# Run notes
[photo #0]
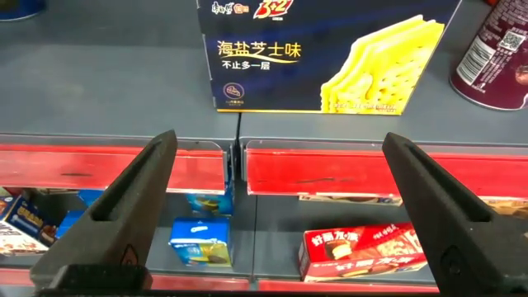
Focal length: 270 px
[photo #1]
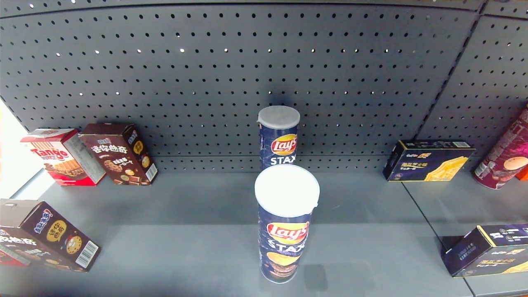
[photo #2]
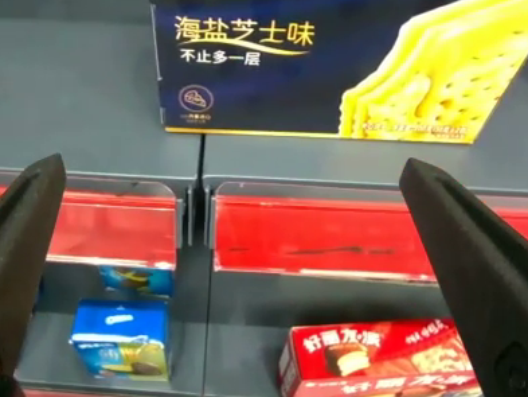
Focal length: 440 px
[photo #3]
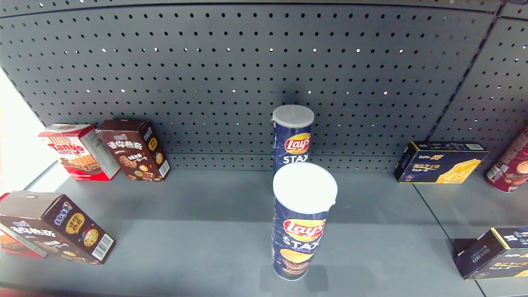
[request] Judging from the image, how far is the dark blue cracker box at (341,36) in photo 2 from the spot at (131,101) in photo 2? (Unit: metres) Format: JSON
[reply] {"result_m": 0.119}
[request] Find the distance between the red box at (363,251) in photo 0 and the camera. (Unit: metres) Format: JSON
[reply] {"result_m": 0.450}
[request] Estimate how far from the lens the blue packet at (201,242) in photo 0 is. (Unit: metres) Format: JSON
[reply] {"result_m": 0.447}
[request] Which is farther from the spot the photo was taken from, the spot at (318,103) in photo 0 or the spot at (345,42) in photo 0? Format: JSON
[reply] {"result": "spot at (318,103) in photo 0"}
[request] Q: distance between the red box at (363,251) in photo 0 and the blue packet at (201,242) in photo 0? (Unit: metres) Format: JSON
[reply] {"result_m": 0.272}
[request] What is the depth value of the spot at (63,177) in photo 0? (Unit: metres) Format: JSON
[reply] {"result_m": 0.229}
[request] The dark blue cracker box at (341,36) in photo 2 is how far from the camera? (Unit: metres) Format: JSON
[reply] {"result_m": 0.187}
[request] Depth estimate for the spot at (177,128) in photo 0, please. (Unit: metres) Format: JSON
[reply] {"result_m": 0.225}
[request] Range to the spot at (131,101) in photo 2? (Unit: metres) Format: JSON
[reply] {"result_m": 0.238}
